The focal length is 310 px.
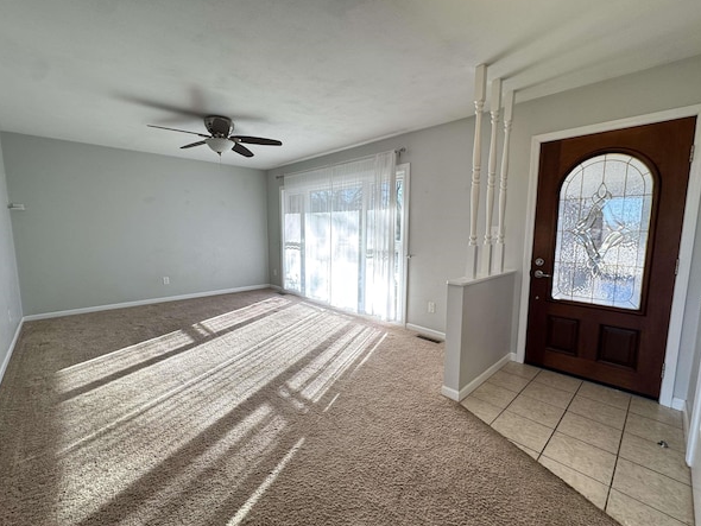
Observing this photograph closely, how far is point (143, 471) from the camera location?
1636 mm

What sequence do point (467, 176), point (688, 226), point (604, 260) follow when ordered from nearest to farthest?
point (688, 226) < point (604, 260) < point (467, 176)

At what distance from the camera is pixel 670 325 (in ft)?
7.23

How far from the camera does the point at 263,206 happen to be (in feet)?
21.0

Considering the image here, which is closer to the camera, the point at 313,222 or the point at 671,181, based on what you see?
the point at 671,181

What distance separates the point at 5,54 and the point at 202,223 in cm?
355

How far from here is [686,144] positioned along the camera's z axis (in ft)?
6.96

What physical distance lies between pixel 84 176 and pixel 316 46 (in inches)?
171

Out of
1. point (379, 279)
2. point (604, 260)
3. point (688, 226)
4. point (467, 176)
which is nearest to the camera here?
point (688, 226)

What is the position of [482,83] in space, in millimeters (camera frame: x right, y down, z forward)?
(971, -1311, 2265)

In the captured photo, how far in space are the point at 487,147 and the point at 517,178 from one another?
48cm

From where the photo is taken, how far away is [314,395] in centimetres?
237

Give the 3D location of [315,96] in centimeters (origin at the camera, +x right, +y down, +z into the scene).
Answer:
(-32, -152, 285)

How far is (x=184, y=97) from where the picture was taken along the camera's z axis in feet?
9.42

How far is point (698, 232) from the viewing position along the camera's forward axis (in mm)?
2078

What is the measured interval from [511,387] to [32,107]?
5211 mm

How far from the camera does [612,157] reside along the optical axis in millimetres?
2414

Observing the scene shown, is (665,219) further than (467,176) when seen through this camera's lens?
No

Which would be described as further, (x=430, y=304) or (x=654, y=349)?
(x=430, y=304)

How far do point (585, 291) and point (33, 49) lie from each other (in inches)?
175

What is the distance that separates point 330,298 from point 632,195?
3794 millimetres

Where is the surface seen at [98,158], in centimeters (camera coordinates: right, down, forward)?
(-368, -152, 459)

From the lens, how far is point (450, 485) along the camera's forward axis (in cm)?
154
